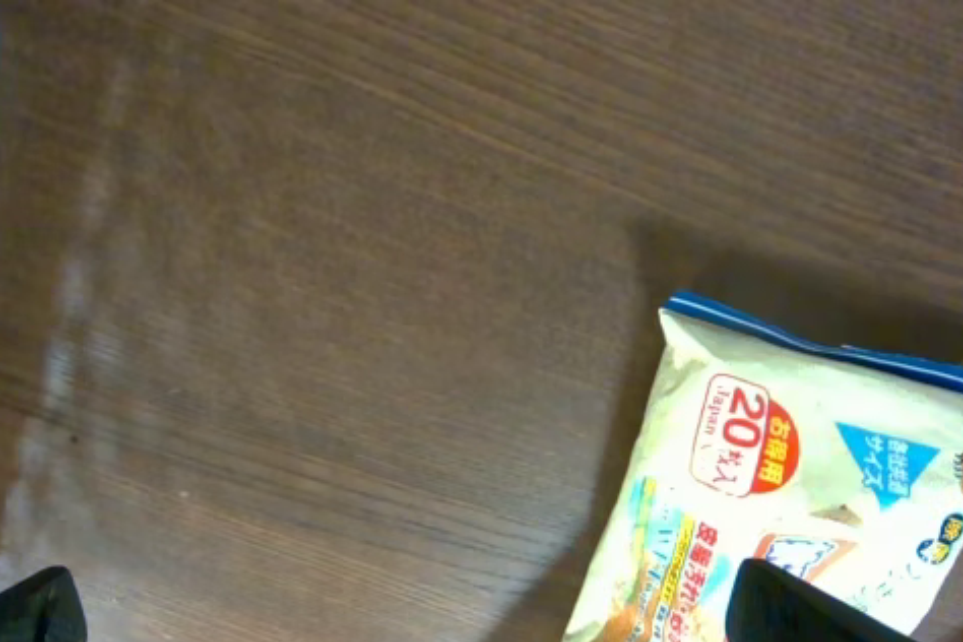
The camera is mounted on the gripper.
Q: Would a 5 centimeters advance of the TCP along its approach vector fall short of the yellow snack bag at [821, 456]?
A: Yes
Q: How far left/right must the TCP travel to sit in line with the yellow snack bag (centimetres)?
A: 13.5 to the right
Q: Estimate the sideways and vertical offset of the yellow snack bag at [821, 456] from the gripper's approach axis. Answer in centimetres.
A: 13.5 to the right / 4.8 down
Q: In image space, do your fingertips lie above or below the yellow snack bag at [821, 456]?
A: Below
